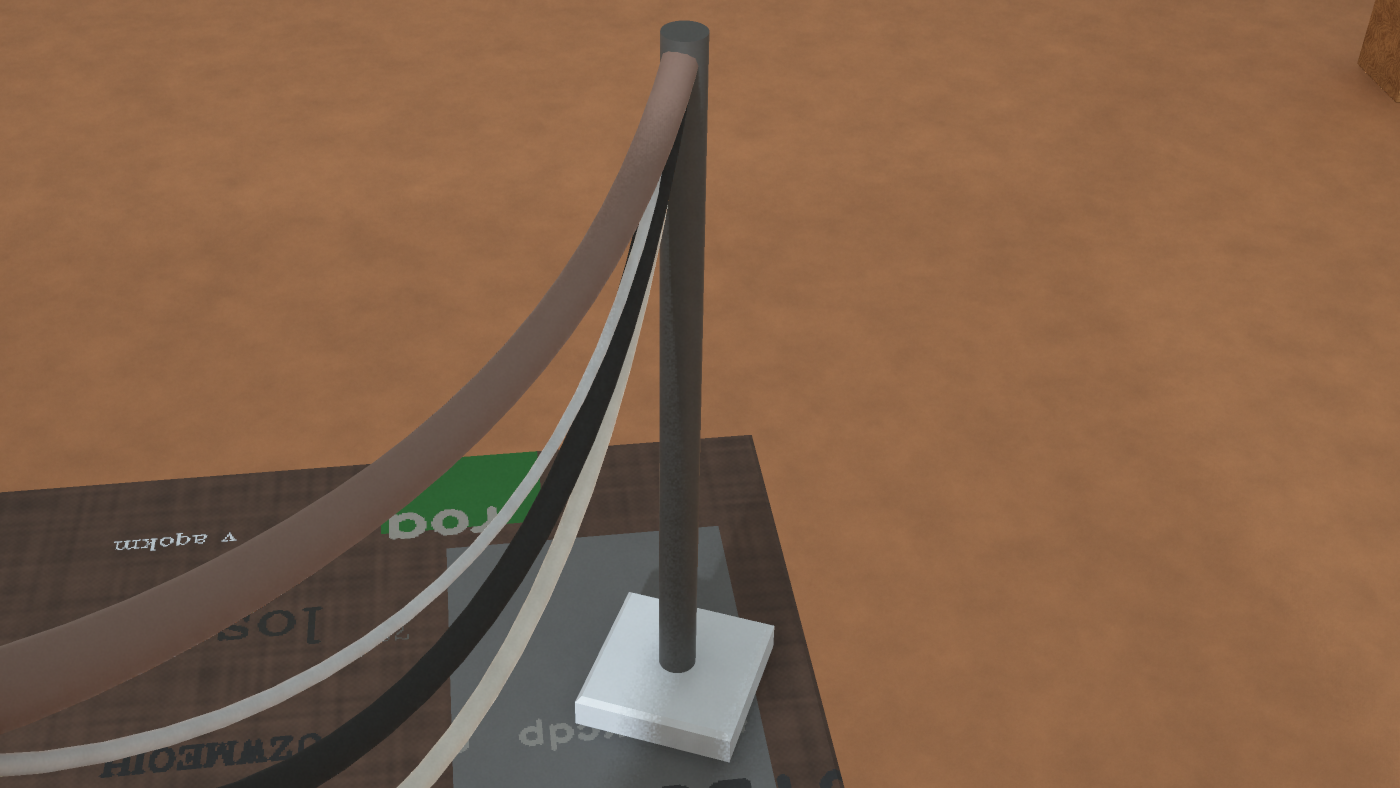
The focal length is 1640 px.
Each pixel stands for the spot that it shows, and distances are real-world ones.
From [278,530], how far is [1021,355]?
1616 mm

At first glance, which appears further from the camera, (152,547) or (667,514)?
(152,547)

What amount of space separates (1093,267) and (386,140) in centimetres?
93.6

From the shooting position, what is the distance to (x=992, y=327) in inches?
73.72

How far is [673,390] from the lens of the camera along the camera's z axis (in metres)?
0.52

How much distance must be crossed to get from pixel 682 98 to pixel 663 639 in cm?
22.2

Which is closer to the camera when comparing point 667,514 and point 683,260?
point 683,260

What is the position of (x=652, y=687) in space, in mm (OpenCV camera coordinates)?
(-17, 106, 590)

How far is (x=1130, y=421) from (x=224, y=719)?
61.75 inches

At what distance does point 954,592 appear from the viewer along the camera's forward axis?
5.028 ft

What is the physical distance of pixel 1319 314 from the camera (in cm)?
190.4

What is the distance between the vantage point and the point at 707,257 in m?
1.98

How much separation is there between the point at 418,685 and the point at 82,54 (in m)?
2.26

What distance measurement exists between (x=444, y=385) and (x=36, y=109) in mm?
875

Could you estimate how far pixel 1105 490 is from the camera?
165.1 centimetres

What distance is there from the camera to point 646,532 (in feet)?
2.22

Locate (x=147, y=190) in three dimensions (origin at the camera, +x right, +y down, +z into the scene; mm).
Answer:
(-700, -258, 2079)

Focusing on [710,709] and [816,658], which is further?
[816,658]

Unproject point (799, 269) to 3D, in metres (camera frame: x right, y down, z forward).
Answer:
(0.119, -0.149, 1.961)

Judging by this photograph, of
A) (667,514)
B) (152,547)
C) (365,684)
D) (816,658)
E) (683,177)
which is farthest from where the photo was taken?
(816,658)

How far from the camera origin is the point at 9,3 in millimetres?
2507

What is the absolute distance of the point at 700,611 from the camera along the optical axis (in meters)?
0.62

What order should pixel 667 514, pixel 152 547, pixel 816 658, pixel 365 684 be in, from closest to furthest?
pixel 667 514 < pixel 365 684 < pixel 152 547 < pixel 816 658
